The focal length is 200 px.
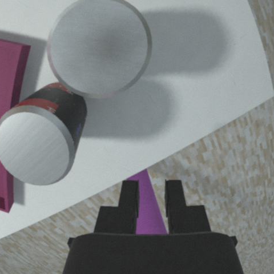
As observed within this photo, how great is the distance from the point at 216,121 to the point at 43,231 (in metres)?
1.34

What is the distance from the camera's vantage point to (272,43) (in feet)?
2.75

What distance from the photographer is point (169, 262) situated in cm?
7.3

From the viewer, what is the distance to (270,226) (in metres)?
1.56

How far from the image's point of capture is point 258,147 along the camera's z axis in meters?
1.11

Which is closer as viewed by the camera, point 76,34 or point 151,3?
point 76,34

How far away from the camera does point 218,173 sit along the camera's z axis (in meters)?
1.14

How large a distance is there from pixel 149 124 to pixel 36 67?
165mm

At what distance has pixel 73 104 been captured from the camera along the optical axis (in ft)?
0.64

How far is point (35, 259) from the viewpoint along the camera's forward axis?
1.31 m

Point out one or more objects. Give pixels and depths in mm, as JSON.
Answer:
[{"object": "can", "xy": [42, 135], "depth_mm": 144}]

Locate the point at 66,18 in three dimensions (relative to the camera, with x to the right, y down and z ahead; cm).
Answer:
(-4.8, -7.7, 11.3)

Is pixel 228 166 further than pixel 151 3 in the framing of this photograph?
Yes

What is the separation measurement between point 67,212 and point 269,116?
134.0cm

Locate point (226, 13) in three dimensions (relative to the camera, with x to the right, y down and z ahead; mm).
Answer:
(117, -165, 218)

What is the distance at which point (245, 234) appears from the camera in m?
1.52

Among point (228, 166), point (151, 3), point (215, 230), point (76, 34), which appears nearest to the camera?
point (76, 34)

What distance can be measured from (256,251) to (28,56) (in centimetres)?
254.9
